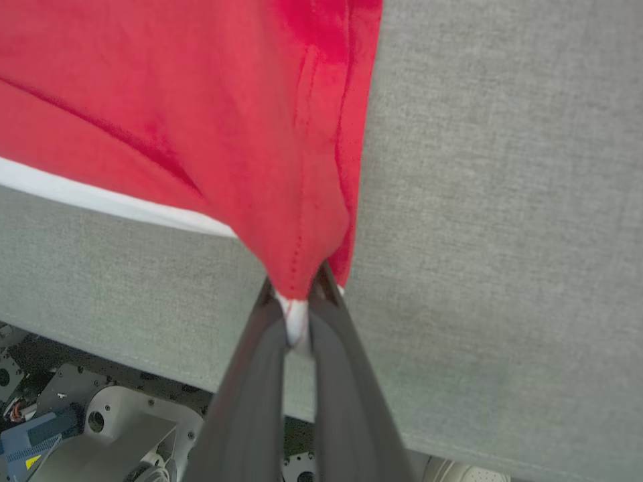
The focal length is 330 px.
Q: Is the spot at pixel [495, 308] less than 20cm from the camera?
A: yes
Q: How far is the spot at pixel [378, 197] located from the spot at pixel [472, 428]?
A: ~10cm
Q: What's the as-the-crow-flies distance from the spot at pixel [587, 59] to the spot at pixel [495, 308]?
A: ~9cm
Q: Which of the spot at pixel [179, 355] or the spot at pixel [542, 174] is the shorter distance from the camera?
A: the spot at pixel [542, 174]
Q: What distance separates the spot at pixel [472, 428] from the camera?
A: ~13cm
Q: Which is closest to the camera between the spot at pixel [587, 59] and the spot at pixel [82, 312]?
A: the spot at pixel [587, 59]
